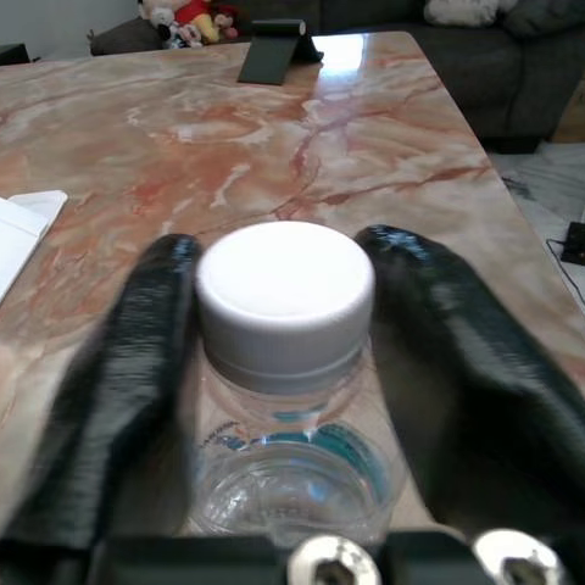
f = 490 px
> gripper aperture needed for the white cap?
About 2.6 centimeters.
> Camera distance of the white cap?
About 7.5 centimeters.
